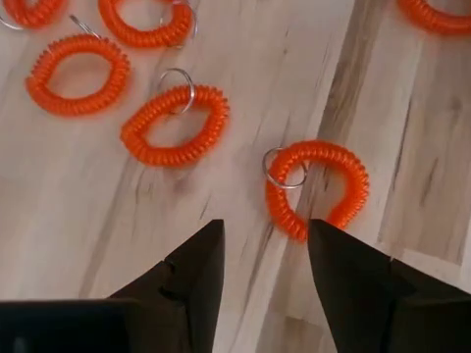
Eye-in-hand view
Camera view: the orange-red coil at pixel column 316, row 186 left or right of the gripper?

Right

